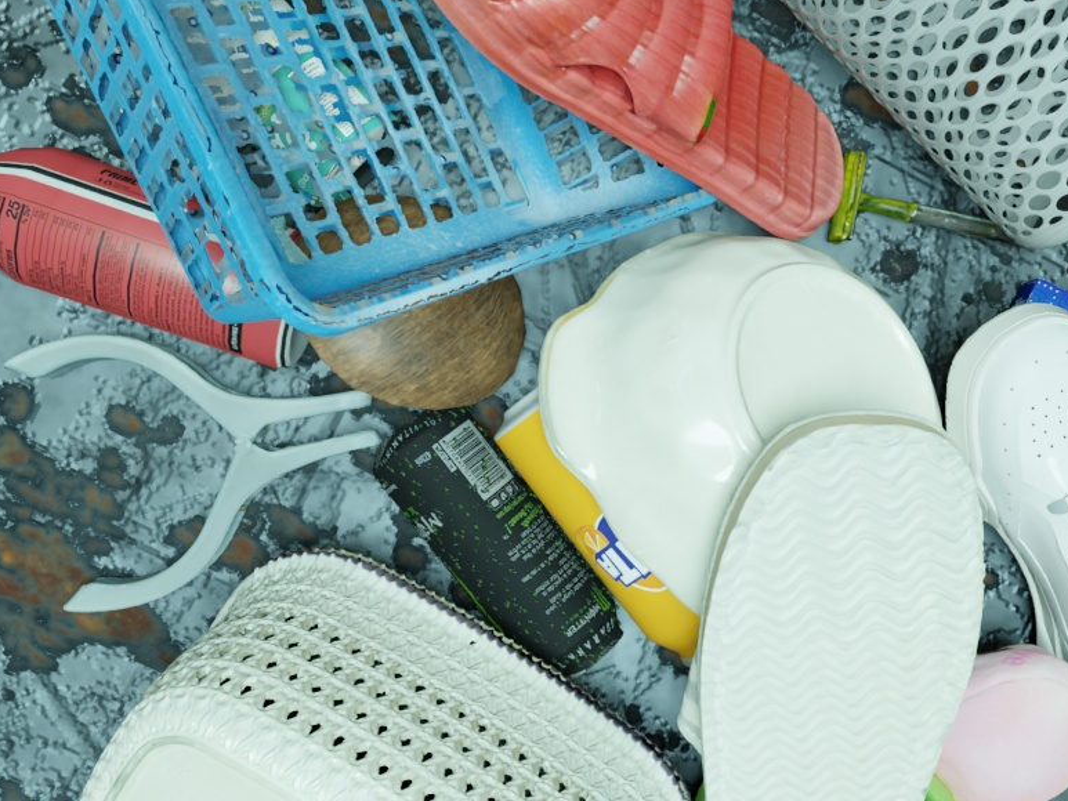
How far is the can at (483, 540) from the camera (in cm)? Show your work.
Edges: (406, 423), (591, 664)
Actual size across the view ≈ 14.0 cm
Size in pixels = √((591 - 406)² + (664 - 423)²) = 304 px
Focal length ≈ 1270 px
Depth = focal length × actual size / size in pixels = 1270 × 14.0 / 304 = 58.5 cm
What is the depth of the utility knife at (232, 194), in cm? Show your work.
Edges: (148, 197), (321, 197)
Actual size across the view ≈ 7.4 cm
Size in pixels = 321 - 148 = 173 px
Depth = focal length × actual size / size in pixels = 1270 × 7.4 / 173 = 54.3 cm
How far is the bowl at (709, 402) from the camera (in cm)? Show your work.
Edges: (602, 514), (879, 293)
Actual size across the view ≈ 15.2 cm
Size in pixels = √((879 - 602)² + (514 - 293)²) = 354 px
Depth = focal length × actual size / size in pixels = 1270 × 15.2 / 354 = 54.5 cm
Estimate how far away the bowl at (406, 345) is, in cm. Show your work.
Edges: (319, 357), (521, 295)
Actual size across the view ≈ 9.3 cm
Size in pixels = √((521 - 319)² + (357 - 295)²) = 211 px
Depth = focal length × actual size / size in pixels = 1270 × 9.3 / 211 = 56.0 cm
